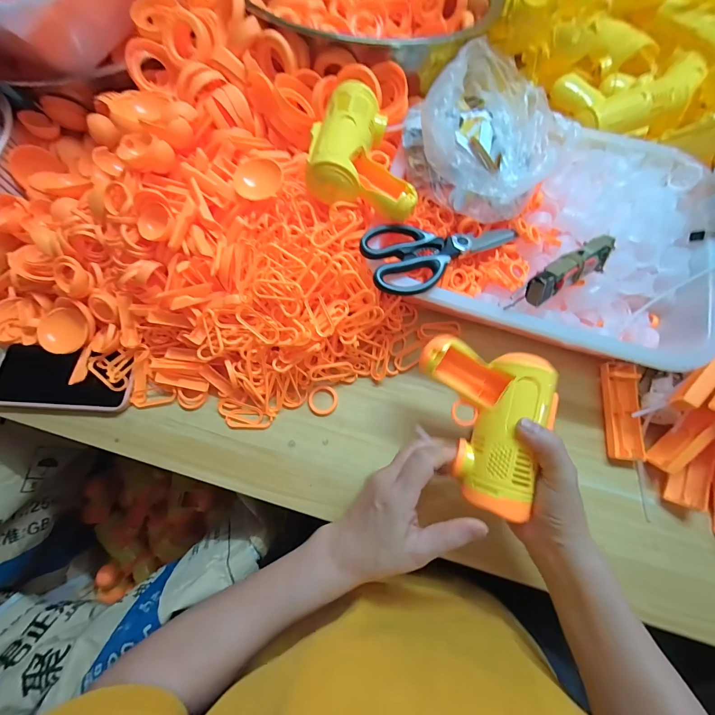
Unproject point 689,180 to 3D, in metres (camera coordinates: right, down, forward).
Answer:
(0.404, -0.215, 0.404)

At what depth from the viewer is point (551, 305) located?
0.379 m

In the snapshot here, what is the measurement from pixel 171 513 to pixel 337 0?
956mm

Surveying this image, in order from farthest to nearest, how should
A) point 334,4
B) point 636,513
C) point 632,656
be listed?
point 334,4, point 636,513, point 632,656

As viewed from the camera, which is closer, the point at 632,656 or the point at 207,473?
the point at 632,656

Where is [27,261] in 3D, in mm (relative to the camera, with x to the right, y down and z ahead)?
(-386, -113, 388)

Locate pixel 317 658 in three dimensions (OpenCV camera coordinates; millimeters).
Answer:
(-28, 211, 233)

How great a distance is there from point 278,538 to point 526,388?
0.387 m

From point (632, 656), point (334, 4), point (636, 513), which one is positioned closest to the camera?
point (632, 656)

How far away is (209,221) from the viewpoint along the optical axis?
36.9 centimetres

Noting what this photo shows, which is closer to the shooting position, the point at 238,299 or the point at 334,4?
the point at 238,299

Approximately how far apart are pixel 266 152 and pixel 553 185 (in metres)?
0.350

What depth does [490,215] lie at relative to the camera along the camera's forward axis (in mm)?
366

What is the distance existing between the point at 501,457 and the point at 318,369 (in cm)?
21.1

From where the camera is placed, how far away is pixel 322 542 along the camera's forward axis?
296 mm

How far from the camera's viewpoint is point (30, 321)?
0.400 m

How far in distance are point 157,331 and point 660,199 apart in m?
0.602

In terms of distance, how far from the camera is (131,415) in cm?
39.7

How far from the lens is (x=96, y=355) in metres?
0.401

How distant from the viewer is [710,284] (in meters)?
0.352

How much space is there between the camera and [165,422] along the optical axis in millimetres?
398

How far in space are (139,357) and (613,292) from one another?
557mm

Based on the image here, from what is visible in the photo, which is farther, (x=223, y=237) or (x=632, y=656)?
(x=223, y=237)
